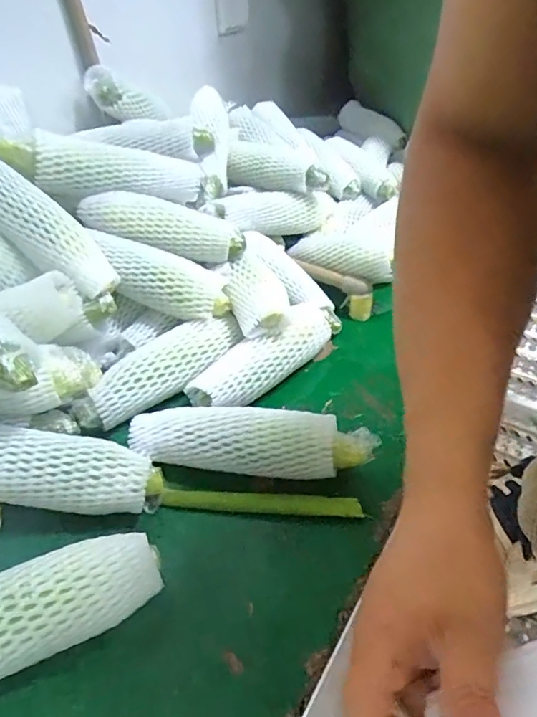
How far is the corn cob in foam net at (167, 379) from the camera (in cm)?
58.3
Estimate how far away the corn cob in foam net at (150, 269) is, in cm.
61.9
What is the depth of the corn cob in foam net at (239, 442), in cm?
51.1
